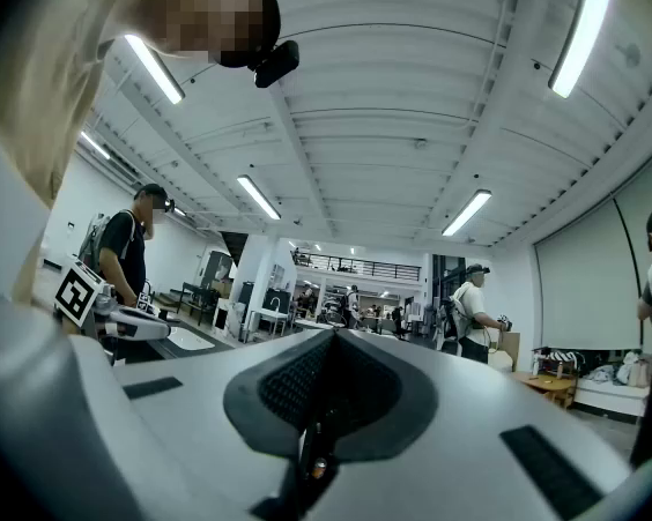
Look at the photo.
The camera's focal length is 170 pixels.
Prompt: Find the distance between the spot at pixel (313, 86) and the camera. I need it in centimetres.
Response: 112.1

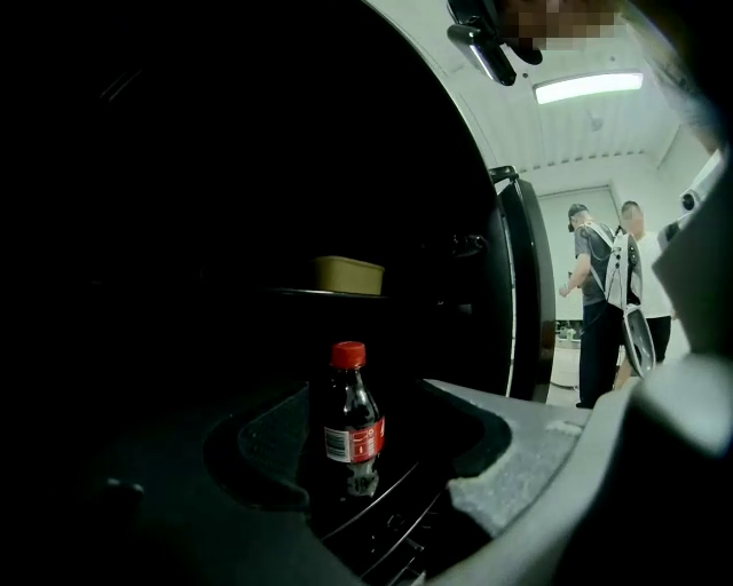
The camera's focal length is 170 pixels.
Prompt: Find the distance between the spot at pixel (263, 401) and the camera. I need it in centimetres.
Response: 6.1

